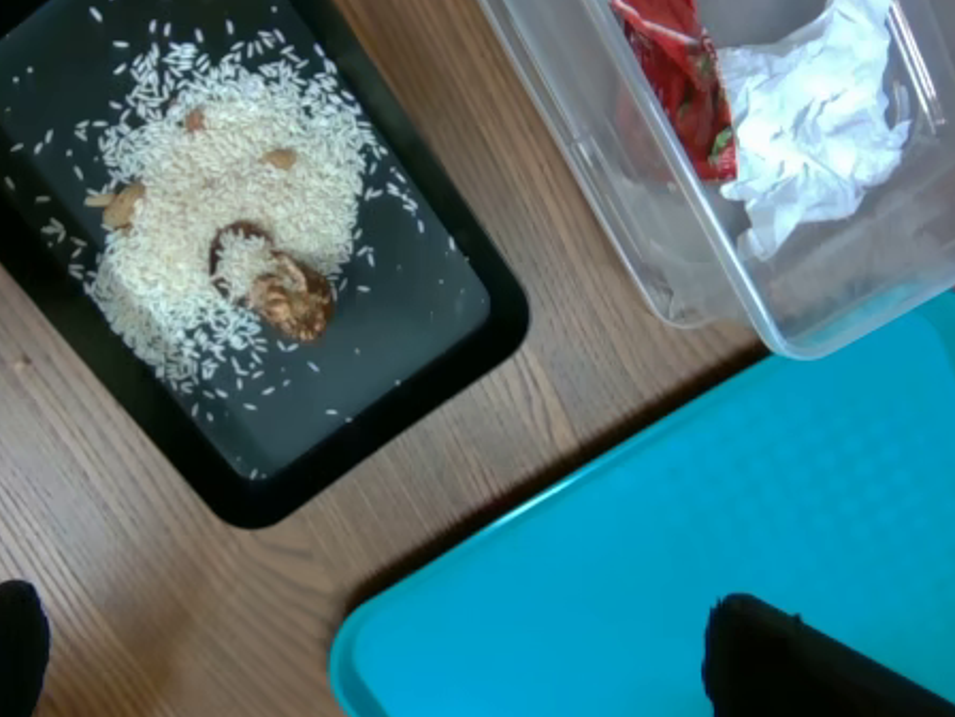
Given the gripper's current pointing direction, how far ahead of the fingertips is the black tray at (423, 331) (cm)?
26.8 centimeters
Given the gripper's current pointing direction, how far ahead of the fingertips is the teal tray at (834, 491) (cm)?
26.4 centimeters
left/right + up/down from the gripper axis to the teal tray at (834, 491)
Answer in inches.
right 10.5 inches; down 6.6 inches
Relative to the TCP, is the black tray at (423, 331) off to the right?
yes
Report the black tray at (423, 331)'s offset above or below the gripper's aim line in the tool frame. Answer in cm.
down 6.8 centimeters
